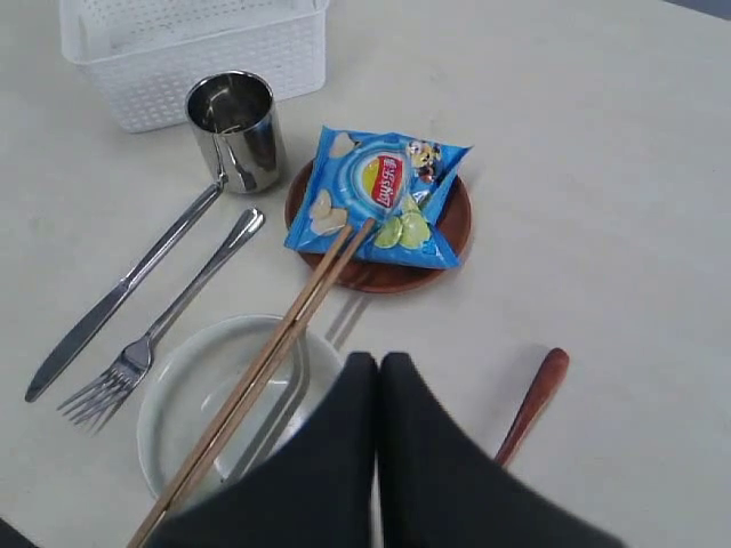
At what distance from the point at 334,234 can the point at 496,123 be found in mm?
213

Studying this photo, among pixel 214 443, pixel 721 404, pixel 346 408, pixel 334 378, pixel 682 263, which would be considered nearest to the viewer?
pixel 346 408

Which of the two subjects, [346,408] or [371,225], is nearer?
[346,408]

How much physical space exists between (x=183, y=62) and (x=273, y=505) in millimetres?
473

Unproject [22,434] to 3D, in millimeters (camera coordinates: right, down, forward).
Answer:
(-233, 124, 386)

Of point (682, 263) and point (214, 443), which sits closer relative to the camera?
point (214, 443)

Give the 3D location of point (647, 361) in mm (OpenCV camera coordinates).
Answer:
(200, 78, 403)

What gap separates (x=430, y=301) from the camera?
430mm

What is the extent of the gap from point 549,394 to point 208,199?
1.021ft

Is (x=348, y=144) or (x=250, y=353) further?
(x=348, y=144)

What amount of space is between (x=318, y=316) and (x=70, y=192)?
24.9 cm

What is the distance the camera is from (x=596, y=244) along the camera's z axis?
1.485 feet

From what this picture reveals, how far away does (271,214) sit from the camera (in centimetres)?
47.3

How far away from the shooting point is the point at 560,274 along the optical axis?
1.443 ft

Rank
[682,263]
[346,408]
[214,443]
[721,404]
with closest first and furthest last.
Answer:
[346,408] → [214,443] → [721,404] → [682,263]

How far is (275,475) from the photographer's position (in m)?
0.070

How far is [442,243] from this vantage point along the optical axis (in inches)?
15.64

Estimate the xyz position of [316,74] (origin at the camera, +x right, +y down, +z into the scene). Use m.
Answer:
(-0.045, -0.168, 0.536)

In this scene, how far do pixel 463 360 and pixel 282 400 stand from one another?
0.131 metres

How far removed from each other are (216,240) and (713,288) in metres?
0.388

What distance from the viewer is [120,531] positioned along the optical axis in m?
0.354

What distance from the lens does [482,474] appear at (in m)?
0.072

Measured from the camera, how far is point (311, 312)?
0.364 m
